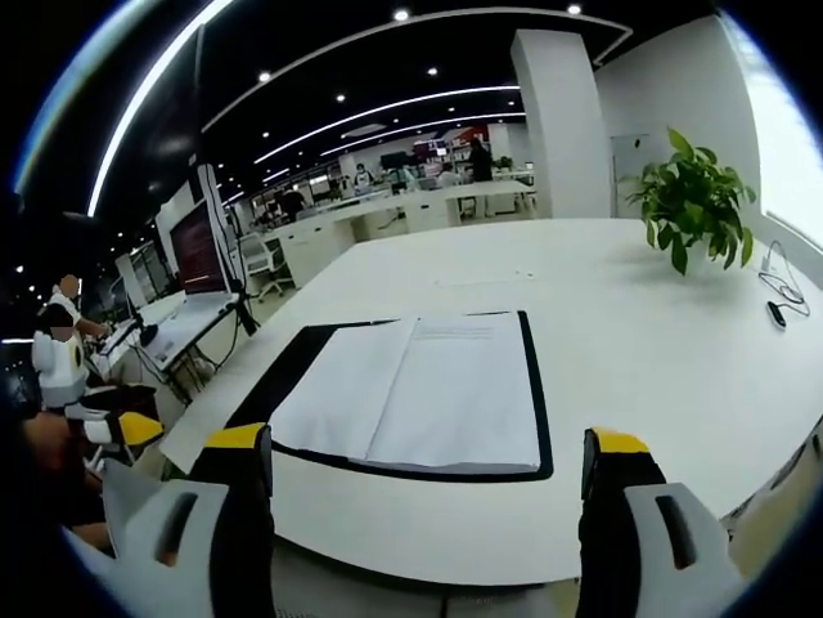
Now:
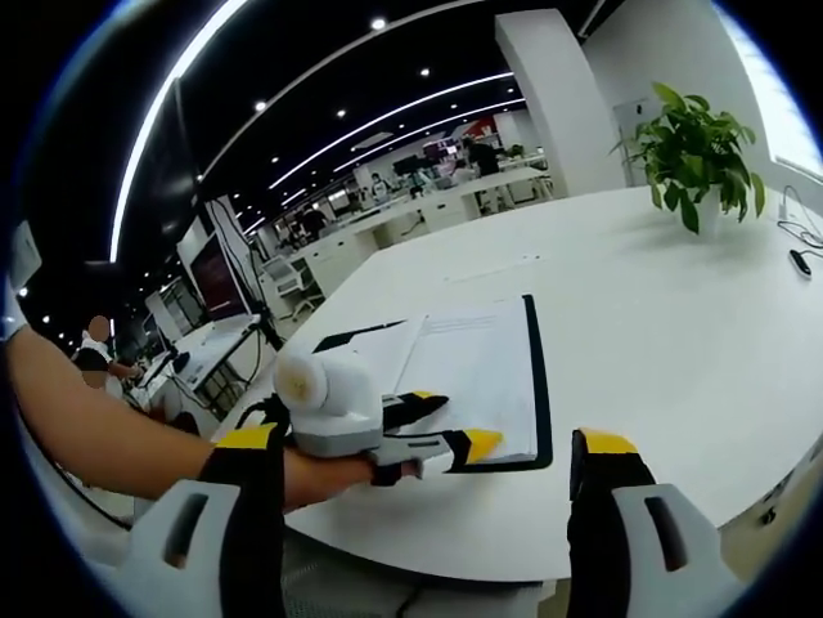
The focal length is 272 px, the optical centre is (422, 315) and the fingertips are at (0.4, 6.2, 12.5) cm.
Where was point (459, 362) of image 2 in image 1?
[456, 371]
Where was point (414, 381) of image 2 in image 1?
[409, 386]
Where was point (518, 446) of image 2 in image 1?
[520, 457]
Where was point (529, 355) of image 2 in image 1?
[526, 371]
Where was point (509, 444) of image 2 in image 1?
[511, 456]
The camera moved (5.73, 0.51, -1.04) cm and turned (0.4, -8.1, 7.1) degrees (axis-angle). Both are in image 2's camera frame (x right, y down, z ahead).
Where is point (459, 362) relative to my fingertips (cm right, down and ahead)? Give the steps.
Match in image 1: (456, 371)
Lens distortion: small
Without the rotation = (456, 371) rotated by (-0.4, 8.1, -7.1) degrees = (503, 367)
Parallax in x = 503 − 459 = 44 px
Pixels from centre = 503 − 422 = 81 px
Depth = (focal length × move right − pixels from centre × move ahead) ÷ parallax = (272 × 5.73 − 81 × (-1.04)) ÷ 44 = (1558.56 − (-84.24)) ÷ 44 = 1642.8 ÷ 44 = 37.3 cm
Right of the camera = (x − centre x) × depth ÷ focal length = (459 − 422) × 37.3 ÷ 272 = 5.1 cm
Down from the camera = (y − centre y) × depth ÷ focal length = (362 − 315) × 37.3 ÷ 272 = 6.4 cm
From the fingertips = (right, down, depth) − fingertips = (5.1, 6.4, 37.3) − (0.4, 6.2, 12.5) = (4.7, 0.2, 24.8) cm
If I closed now, would that point be between the fingertips? no
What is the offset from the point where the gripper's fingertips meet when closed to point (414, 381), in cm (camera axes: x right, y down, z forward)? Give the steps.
Match in image 1: (409, 386)
Lens distortion: small
Without the rotation = (409, 386) rotated by (-0.4, 8.1, -7.1) degrees = (457, 387)
Parallax in x = 457 − 414 = 43 px
Pixels from centre = 457 − 422 = 35 px
Depth = (focal length × move right − pixels from centre × move ahead) ÷ parallax = (272 × 5.73 − 35 × (-1.04)) ÷ 43 = (1558.56 − (-36.4)) ÷ 43 = 1594.96 ÷ 43 = 37.1 cm
Right of the camera ≈ -1.1 cm
Down from the camera ≈ 9.2 cm
From the fingertips = (right, down, depth) − fingertips = (-1.1, 9.2, 37.1) − (0.4, 6.2, 12.5) = (-1.5, 3.0, 24.6) cm
If I closed now, would that point be between the fingertips? no
